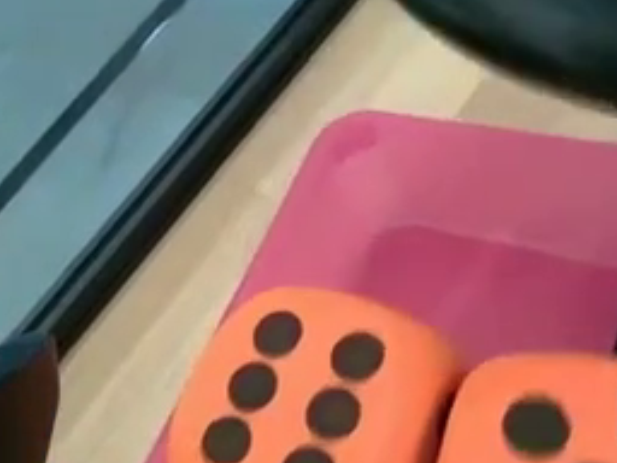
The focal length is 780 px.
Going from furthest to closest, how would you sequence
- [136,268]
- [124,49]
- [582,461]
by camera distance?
[124,49] > [136,268] > [582,461]

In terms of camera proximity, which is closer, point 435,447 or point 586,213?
point 435,447

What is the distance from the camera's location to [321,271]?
0.379 meters

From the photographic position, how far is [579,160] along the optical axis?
1.212 feet

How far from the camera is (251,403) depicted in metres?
0.264

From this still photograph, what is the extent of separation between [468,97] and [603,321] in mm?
142

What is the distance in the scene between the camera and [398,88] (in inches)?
16.94

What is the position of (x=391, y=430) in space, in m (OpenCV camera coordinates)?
(0.025, 0.061, 0.242)

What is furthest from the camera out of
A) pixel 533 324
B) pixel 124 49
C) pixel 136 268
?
pixel 124 49

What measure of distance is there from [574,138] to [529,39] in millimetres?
266

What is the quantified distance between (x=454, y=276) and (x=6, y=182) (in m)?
1.631

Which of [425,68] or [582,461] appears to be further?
[425,68]

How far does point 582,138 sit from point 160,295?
22.1 cm

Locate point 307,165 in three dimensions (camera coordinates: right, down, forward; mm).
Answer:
(-1, -35, 417)

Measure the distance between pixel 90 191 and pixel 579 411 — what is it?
1.573 meters

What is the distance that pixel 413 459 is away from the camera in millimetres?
239

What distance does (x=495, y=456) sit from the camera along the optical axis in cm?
22.9

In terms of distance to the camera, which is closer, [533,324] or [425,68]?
[533,324]

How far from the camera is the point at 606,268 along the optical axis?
1.108ft

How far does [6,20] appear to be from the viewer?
2.178 m

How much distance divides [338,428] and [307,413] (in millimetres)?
13

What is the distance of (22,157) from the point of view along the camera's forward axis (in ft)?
5.966

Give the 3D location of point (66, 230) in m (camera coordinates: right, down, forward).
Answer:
(-0.521, -0.002, 1.646)
